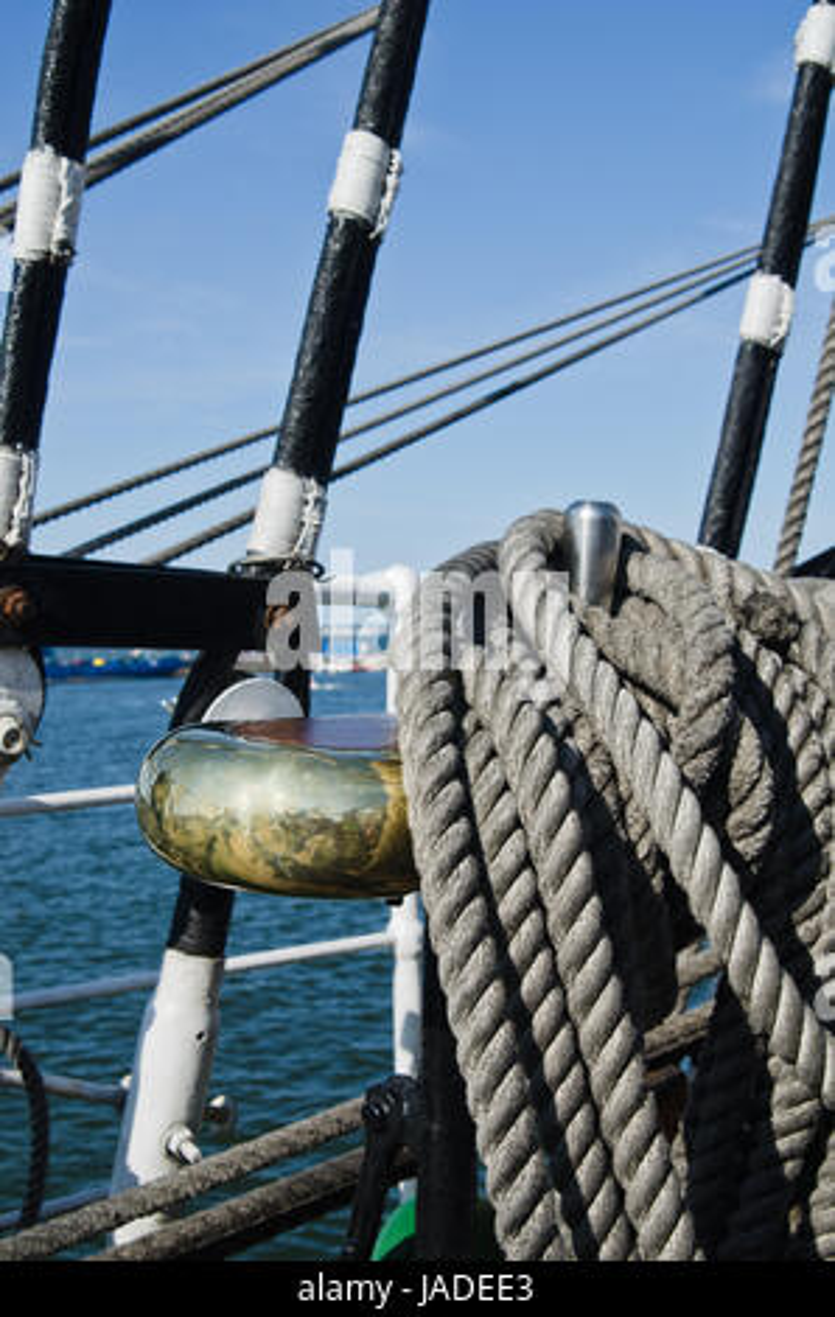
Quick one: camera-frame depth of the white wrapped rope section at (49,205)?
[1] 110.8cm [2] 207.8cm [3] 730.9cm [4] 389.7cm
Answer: [2]
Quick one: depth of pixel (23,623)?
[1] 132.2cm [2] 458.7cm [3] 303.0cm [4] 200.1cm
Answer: [4]
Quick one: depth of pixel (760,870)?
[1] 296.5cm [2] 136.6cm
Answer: [2]
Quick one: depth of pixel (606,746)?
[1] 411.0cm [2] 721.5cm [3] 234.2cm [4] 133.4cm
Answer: [4]
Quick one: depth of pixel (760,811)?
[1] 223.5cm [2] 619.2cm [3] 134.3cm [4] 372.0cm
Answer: [3]
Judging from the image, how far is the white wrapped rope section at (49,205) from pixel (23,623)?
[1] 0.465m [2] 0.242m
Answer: [1]
